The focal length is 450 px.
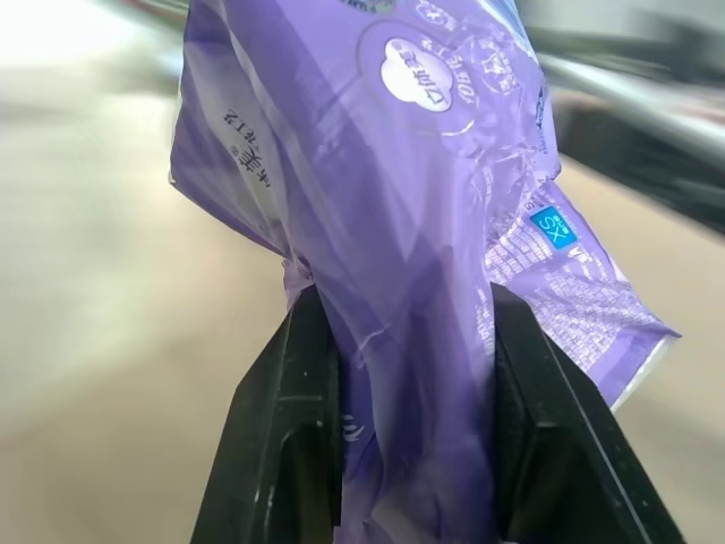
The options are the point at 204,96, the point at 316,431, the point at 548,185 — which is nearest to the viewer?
the point at 316,431

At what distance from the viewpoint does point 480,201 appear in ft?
0.230

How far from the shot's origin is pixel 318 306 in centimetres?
7.2

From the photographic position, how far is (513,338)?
65 mm

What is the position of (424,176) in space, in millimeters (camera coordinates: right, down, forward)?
(9, -14, 64)

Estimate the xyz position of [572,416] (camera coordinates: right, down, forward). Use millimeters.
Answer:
(27, 18, 57)

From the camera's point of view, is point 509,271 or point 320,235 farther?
point 509,271

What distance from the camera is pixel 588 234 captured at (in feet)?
0.429

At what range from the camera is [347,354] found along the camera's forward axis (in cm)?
6.6

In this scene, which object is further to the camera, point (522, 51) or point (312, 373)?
point (522, 51)

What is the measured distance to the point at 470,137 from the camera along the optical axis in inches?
2.91

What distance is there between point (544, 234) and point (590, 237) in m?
0.022

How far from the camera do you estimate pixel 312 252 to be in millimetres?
67

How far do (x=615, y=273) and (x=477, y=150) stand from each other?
8.1 centimetres

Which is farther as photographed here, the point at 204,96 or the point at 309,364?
the point at 204,96

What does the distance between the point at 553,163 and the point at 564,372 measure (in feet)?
0.287

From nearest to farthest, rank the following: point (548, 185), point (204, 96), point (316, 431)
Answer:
1. point (316, 431)
2. point (204, 96)
3. point (548, 185)

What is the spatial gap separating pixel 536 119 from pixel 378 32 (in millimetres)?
53

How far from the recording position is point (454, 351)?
2.40 inches

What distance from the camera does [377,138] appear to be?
0.063m

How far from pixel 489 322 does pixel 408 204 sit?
0.067 feet

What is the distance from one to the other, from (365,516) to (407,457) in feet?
0.056

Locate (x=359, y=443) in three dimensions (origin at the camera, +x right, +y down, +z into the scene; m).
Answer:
(0.000, 0.027, 0.070)
